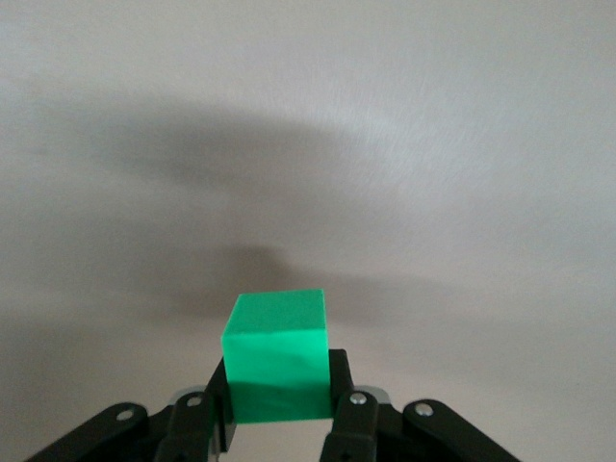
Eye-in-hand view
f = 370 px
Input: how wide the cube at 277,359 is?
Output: 3.5 cm
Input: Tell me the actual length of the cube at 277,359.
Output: 4.9 cm
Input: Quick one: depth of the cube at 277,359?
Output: 12.2 cm
